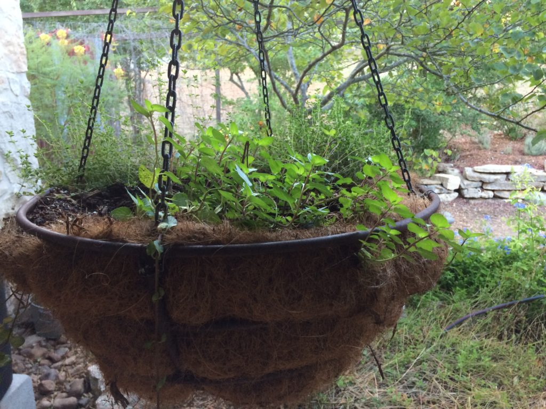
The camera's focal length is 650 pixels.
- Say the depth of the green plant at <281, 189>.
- 68.8 centimetres
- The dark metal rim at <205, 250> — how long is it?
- 38.2 centimetres
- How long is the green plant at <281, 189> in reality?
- 32.2 centimetres
